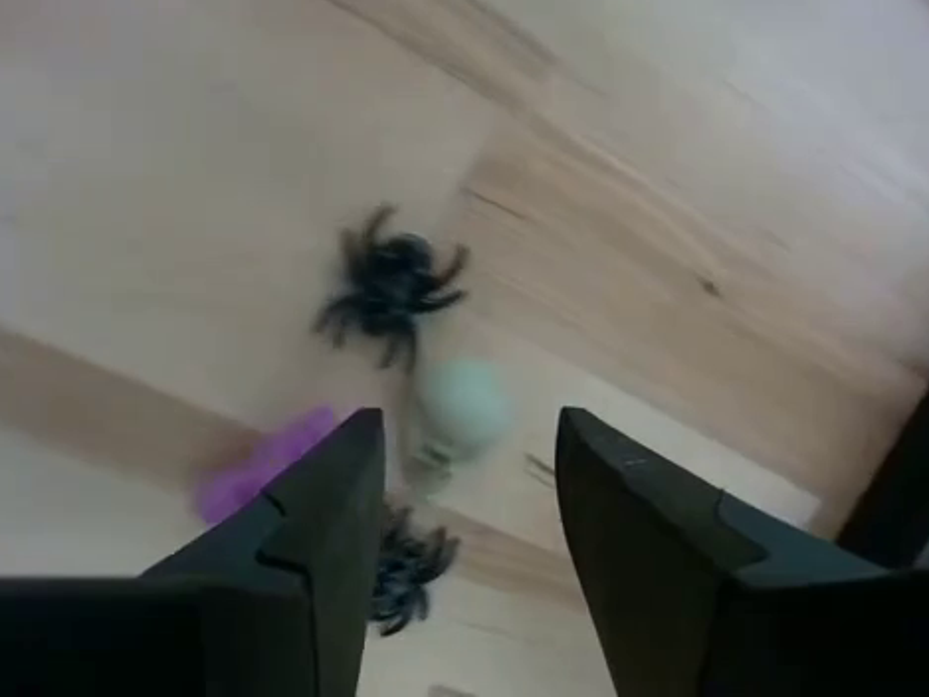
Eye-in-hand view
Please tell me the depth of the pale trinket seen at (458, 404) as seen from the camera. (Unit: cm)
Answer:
14.7 cm
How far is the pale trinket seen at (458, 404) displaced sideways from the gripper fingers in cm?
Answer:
0.2 cm to the left
